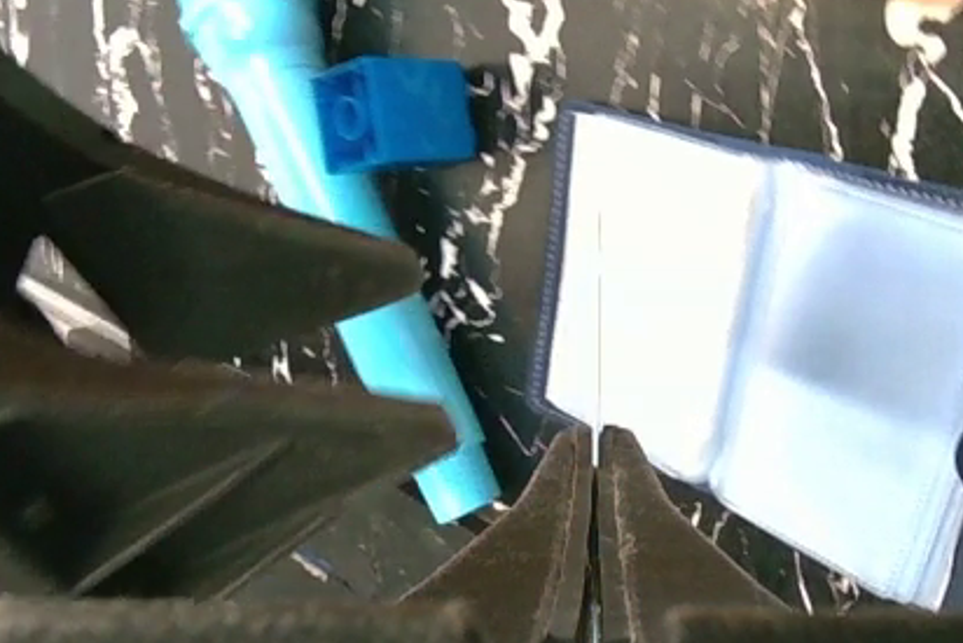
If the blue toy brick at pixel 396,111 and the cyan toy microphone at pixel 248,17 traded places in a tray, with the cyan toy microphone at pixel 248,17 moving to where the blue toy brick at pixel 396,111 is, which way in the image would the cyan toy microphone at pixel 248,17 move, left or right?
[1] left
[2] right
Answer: [2] right
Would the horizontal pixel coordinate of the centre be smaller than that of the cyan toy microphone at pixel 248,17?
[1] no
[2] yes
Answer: [1] no
